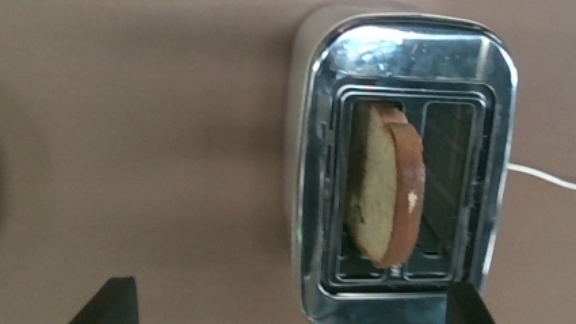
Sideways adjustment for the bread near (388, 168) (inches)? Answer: right by 1.9 in
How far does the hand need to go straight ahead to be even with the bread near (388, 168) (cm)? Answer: 17.6 cm
